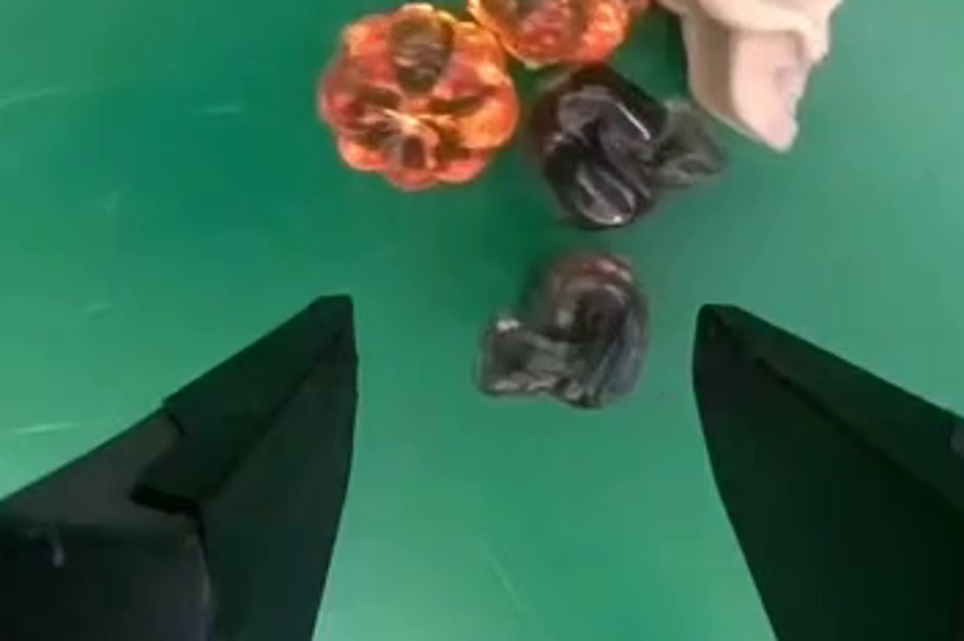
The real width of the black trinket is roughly 1.9 centimeters.
